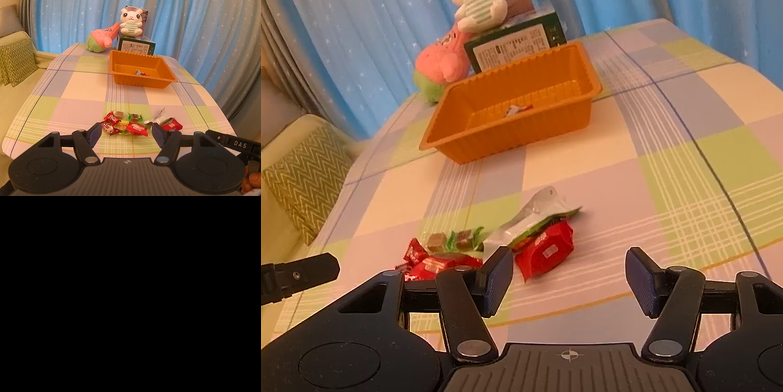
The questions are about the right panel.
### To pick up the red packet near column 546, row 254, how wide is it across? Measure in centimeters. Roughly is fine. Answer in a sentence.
The red packet near column 546, row 254 is approximately 3 cm in width.

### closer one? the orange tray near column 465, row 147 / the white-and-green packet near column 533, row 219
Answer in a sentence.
Of the orange tray near column 465, row 147 and the white-and-green packet near column 533, row 219, nearest the camera position is the white-and-green packet.

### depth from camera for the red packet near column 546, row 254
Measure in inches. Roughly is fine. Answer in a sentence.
The red packet near column 546, row 254 is at a depth of 11 in.

